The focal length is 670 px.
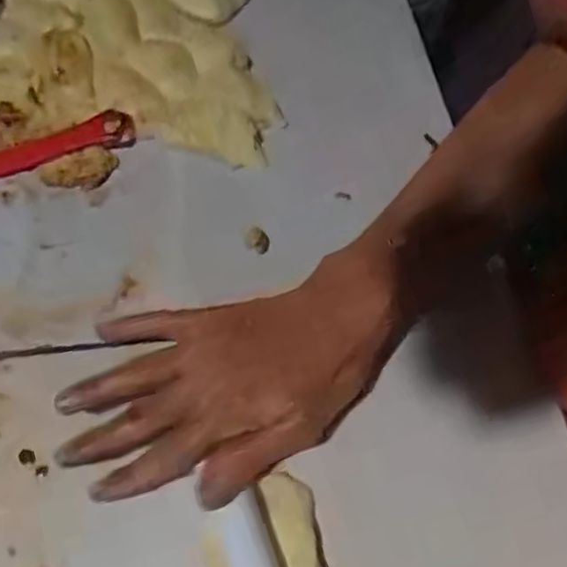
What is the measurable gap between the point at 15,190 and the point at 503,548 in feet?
1.962

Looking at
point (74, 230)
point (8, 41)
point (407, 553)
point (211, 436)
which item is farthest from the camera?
point (407, 553)

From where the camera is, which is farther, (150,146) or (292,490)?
(150,146)

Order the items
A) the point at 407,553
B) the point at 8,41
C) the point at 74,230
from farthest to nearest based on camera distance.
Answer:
1. the point at 407,553
2. the point at 8,41
3. the point at 74,230

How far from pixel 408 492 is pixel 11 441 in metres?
0.500

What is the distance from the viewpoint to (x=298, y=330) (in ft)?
1.140

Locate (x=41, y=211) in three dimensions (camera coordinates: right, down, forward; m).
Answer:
(-0.164, -0.047, 0.444)

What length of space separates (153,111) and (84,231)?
0.104 meters

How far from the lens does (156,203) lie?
46.1cm

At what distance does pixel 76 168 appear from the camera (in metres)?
0.466

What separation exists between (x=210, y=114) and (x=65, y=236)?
13.8cm

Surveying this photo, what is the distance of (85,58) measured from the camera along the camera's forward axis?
1.608 ft

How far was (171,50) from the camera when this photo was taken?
513 mm

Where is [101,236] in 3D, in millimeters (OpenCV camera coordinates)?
(-123, -30, 443)

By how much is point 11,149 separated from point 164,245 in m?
0.128

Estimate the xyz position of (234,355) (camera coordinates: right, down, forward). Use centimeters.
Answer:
(-2.7, 3.8, 34.3)

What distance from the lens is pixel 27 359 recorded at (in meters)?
0.388

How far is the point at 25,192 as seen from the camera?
45.1 centimetres

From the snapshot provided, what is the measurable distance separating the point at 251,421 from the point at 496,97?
223mm

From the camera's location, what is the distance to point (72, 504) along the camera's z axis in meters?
0.345

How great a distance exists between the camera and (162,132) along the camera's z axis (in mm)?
485

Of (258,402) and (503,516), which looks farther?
(503,516)

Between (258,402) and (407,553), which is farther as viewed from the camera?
(407,553)
